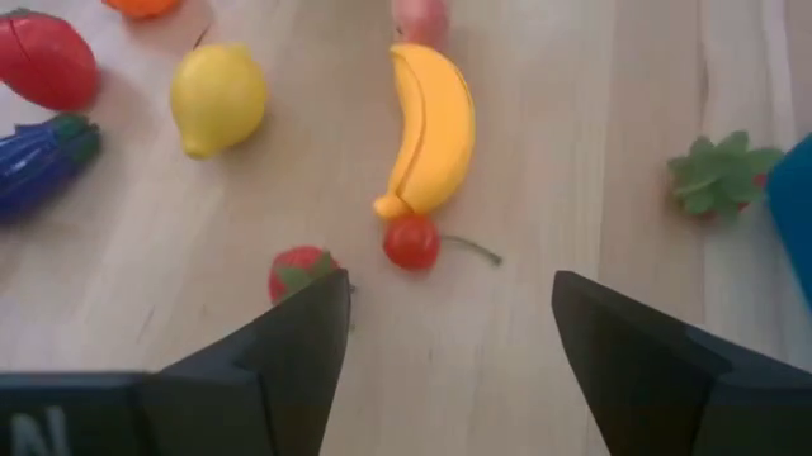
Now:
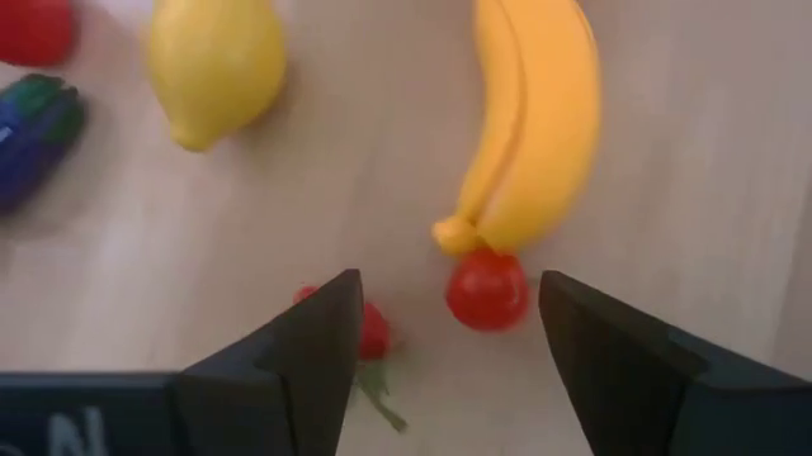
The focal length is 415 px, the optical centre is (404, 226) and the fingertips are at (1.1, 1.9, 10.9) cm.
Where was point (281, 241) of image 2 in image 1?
[261, 225]
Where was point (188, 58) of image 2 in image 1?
[202, 93]
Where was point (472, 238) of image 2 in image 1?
[399, 206]
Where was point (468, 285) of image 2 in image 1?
[399, 237]
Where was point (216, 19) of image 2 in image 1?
[224, 70]
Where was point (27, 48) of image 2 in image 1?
[60, 94]
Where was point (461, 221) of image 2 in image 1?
[391, 195]
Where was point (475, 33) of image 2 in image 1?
[396, 88]
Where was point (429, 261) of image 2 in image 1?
[371, 228]
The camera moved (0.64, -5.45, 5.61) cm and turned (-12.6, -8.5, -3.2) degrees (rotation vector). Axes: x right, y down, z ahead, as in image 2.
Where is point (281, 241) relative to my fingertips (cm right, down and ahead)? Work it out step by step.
In image 1: (261, 225)
Lens distortion: small
With the camera's turn undone = (261, 225) rotated by (12.6, 8.5, 3.2) degrees = (327, 128)
Shift in y = 128 − 241 = -113 px
Pixels from centre = 128 − 226 = -98 px
Depth = (focal length × move down − pixels from centre × move ahead) / shift = (415 × (-5.45) − (-98) × 5.61) / (-113) = (-2261.75 − (-549.78)) / (-113) = -1711.97 / (-113) = 15.2 cm
Right of the camera = (x − centre x) × depth / focal length = (281 − 404) × 15.2 / 415 = -4.5 cm
Down from the camera = (y − centre y) × depth / focal length = (241 − 226) × 15.2 / 415 = 0.5 cm
From the fingertips = (right, down, depth) − fingertips = (-4.5, 0.5, 15.2) − (1.1, 1.9, 10.9) = (-5.6, -1.4, 4.3) cm
If I closed now, would that point be between the fingertips? no
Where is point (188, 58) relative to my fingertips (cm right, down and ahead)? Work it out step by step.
In image 1: (202, 93)
Lens distortion: small
With the camera's turn undone = (202, 93) rotated by (12.6, 8.5, 3.2) degrees = (268, -16)
Shift in x = 268 − 188 = 80 px
Pixels from centre = 268 − 404 = -136 px
Depth = (focal length × move right − pixels from centre × move ahead) / shift = (415 × 0.64 − (-136) × 5.61) / 80 = (265.6 − (-762.96)) / 80 = 1028.56 / 80 = 12.9 cm
Right of the camera = (x − centre x) × depth / focal length = (188 − 404) × 12.9 / 415 = -6.7 cm
Down from the camera = (y − centre y) × depth / focal length = (58 − 226) × 12.9 / 415 = -5.2 cm
From the fingertips = (right, down, depth) − fingertips = (-6.7, -5.2, 12.9) − (1.1, 1.9, 10.9) = (-7.8, -7.1, 2.0) cm
If I closed now, would that point be between the fingertips? no
